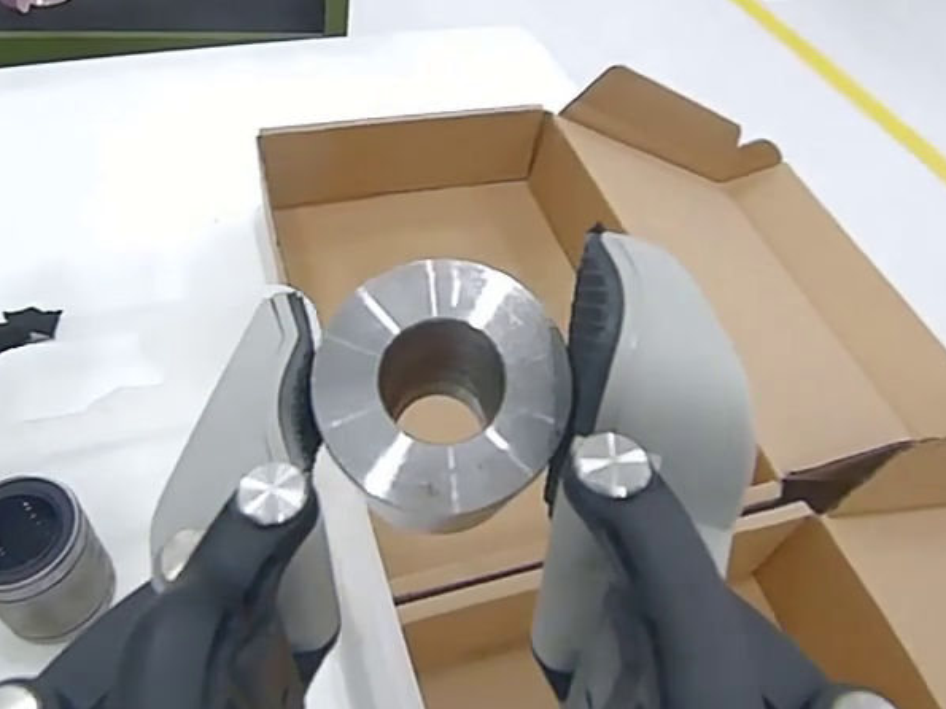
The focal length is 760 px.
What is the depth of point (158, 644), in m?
0.071
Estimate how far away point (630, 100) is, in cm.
57.0
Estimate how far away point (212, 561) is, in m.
0.081
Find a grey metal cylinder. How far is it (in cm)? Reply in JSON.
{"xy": [463, 331], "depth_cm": 11.8}
